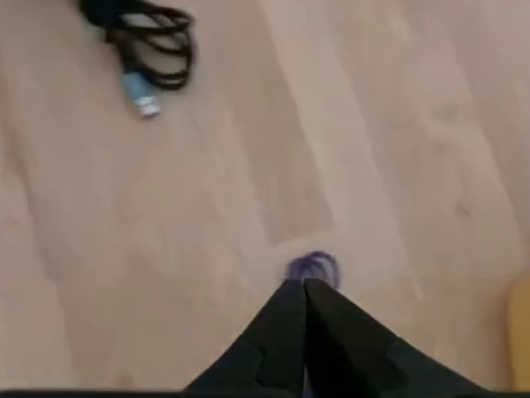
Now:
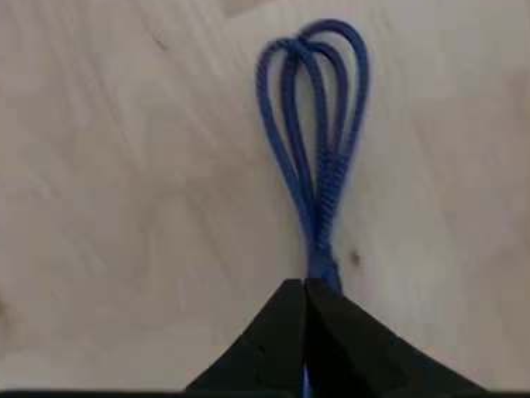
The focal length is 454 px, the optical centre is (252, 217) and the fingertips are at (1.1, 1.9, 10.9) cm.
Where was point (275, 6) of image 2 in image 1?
[294, 241]
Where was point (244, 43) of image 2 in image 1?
[279, 257]
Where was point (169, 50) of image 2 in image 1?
[242, 256]
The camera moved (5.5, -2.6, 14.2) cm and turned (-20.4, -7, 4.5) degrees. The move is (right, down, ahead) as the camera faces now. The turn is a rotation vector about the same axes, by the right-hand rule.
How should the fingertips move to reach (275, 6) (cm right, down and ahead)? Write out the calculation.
In image 1: (294, 241)
Lens distortion: small
Without the rotation = (294, 241) rotated by (20.4, 7, -4.5) degrees = (350, 68)
Disparity in x = 350 - 275 = 75 px
Pixels from centre = 350 - 252 = 98 px
Depth = (focal length * move right - pixels from centre * move ahead) / disparity = (454 * 5.5 - 98 * 14.2) / 75 = (2497 - 1391.6) / 75 = 1105.4 / 75 = 14.7 cm
Right of the camera = (x - centre x) * depth / focal length = (275 - 252) * 14.7 / 454 = 0.7 cm
Down from the camera = (y - centre y) * depth / focal length = (6 - 217) * 14.7 / 454 = -6.8 cm
From the fingertips = (right, down, depth) - fingertips = (0.7, -6.8, 14.7) - (1.1, 1.9, 10.9) = (-0.4, -8.7, 3.8) cm
Between the fingers? no
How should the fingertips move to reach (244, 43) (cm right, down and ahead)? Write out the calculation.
In image 1: (279, 257)
Lens distortion: small
Without the rotation = (279, 257) rotated by (20.4, 7, -4.5) degrees = (334, 87)
Disparity in x = 334 - 244 = 90 px
Pixels from centre = 334 - 252 = 82 px
Depth = (focal length * move right - pixels from centre * move ahead) / disparity = (454 * 5.5 - 82 * 14.2) / 90 = (2497 - 1164.4) / 90 = 1332.6 / 90 = 14.8 cm
Right of the camera = (x - centre x) * depth / focal length = (244 - 252) * 14.8 / 454 = -0.3 cm
Down from the camera = (y - centre y) * depth / focal length = (43 - 217) * 14.8 / 454 = -5.7 cm
From the fingertips = (right, down, depth) - fingertips = (-0.3, -5.7, 14.8) - (1.1, 1.9, 10.9) = (-1.4, -7.6, 3.9) cm
Between the fingers? no
